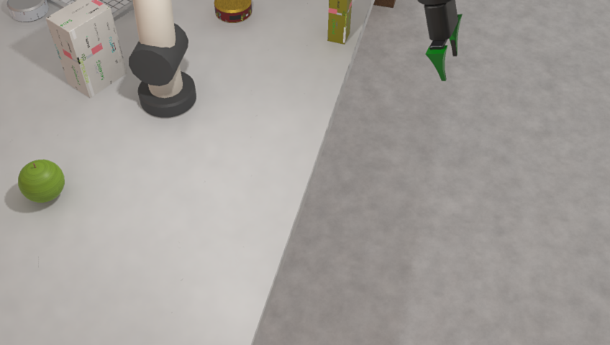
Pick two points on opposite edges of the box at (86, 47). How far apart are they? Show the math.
Actual span ≈ 12.0 cm
Edge pixels: (59, 57), (117, 37)
Span in the image = √((117 − 59)² + (57 − 37)²) = 61 px
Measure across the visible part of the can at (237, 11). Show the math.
Actual span ≈ 8.1 cm
Edge pixels: (215, 11), (251, 11)
Span in the image = 251 − 215 = 36 px
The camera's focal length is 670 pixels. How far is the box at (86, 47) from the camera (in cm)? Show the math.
Distance = focal length × actual span / span in the image = 670 × 12.0 / 61 = 131.8 cm
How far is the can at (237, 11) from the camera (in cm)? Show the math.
Distance = focal length × actual span / span in the image = 670 × 8.1 / 36 = 150.8 cm
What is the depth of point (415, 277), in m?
2.034
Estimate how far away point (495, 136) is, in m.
2.426
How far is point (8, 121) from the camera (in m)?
1.321
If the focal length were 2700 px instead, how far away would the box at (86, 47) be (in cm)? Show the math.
Distance = focal length × actual span / span in the image = 2700 × 12.0 / 61 = 531.1 cm
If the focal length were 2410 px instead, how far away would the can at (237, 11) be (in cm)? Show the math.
Distance = focal length × actual span / span in the image = 2410 × 8.1 / 36 = 542.2 cm
